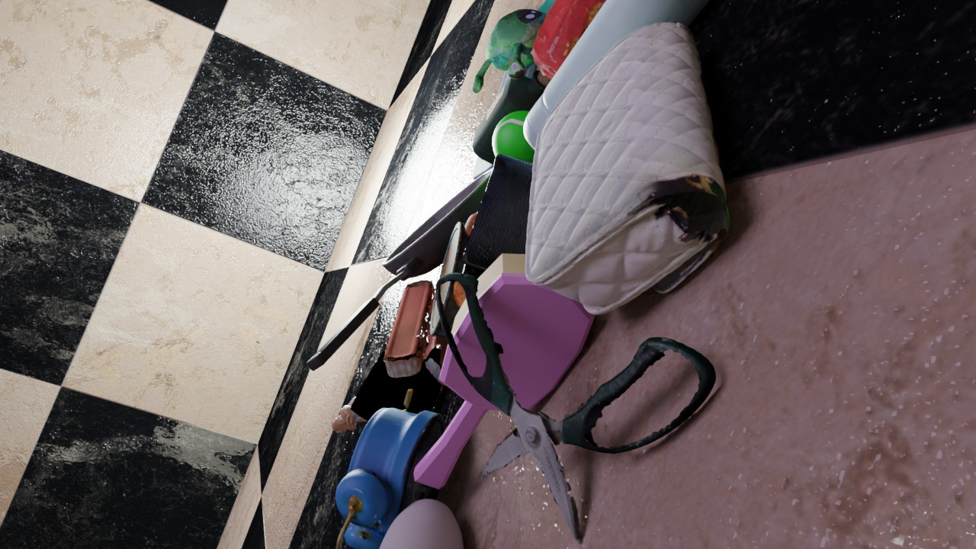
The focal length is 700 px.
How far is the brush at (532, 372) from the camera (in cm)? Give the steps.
Opposite edges: (551, 291), (414, 480)
Real size across the line of sight ≈ 18.5 cm
Apparent size = √((551 - 414)² + (480 - 291)²) = 233 px
Depth = focal length × real size / apparent size = 700 × 18.5 / 233 = 55.6 cm
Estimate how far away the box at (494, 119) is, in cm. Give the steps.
Opposite edges: (534, 66), (474, 176)
Real size across the line of sight ≈ 16.6 cm
Apparent size = √((534 - 474)² + (176 - 66)²) = 125 px
Depth = focal length × real size / apparent size = 700 × 16.6 / 125 = 93.0 cm
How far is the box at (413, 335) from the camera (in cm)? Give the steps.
Opposite edges: (430, 281), (399, 378)
Real size across the line of sight ≈ 11.0 cm
Apparent size = √((430 - 399)² + (378 - 281)²) = 102 px
Depth = focal length × real size / apparent size = 700 × 11.0 / 102 = 75.5 cm
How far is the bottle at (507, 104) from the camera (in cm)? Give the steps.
Opposite edges: (535, 71), (475, 154)
Real size across the line of sight ≈ 11.6 cm
Apparent size = √((535 - 475)² + (154 - 71)²) = 102 px
Depth = focal length × real size / apparent size = 700 × 11.6 / 102 = 79.6 cm
